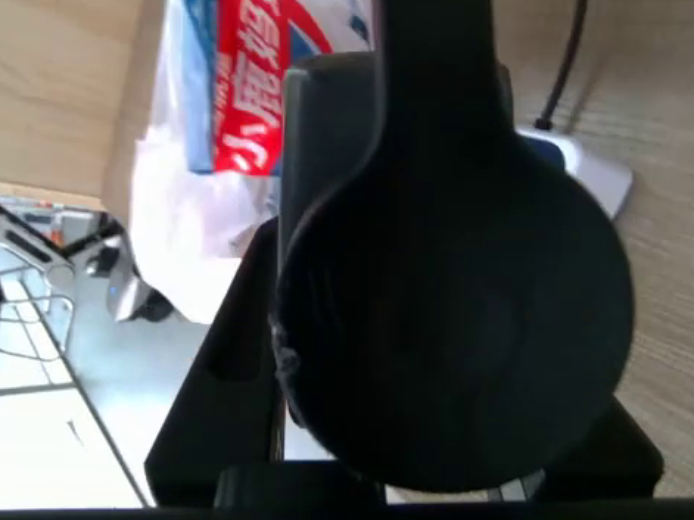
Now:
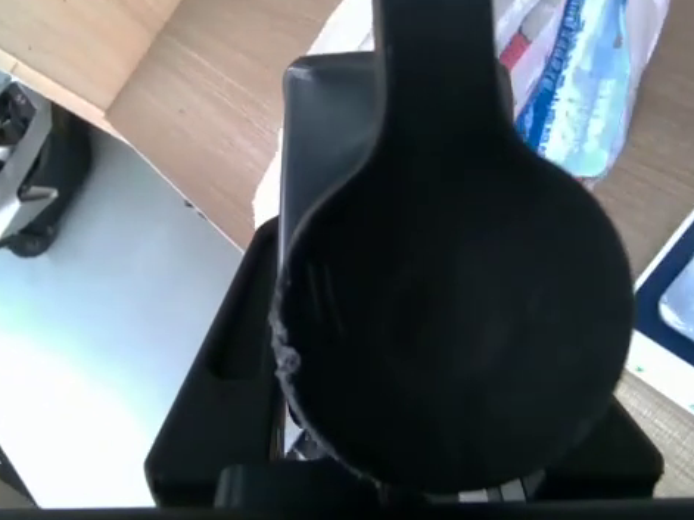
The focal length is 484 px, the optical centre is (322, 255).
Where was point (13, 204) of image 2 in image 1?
[133, 279]
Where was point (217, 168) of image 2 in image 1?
hidden
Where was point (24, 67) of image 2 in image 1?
[23, 188]
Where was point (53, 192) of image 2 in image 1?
hidden
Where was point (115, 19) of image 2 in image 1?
[77, 125]
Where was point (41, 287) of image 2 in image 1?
[177, 344]
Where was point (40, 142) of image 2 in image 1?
hidden
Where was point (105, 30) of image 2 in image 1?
[72, 136]
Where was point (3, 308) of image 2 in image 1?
[156, 368]
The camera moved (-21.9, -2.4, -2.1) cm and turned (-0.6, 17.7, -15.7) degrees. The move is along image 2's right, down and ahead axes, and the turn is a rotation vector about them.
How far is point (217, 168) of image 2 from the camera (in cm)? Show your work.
Same point in image 1: hidden, so can't triangulate
Depth by eye ~ 49.2 cm
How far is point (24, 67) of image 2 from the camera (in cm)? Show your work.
Same point in image 1: (23, 188)
Lens distortion: small
Corrected for the turn = (23, 188) rotated by (0.6, -17.7, 15.7) degrees = (-198, 36)
Shift in x = -198 - 24 = -222 px
Pixels from centre = -198 - 322 = -520 px
Depth = (focal length * move right - pixels from centre * move ahead) / shift = (484 * (-21.9) - (-520) * (-2.1)) / (-222) = (-10599.6 - 1092) / (-222) = -11691.6 / (-222) = 52.7 cm
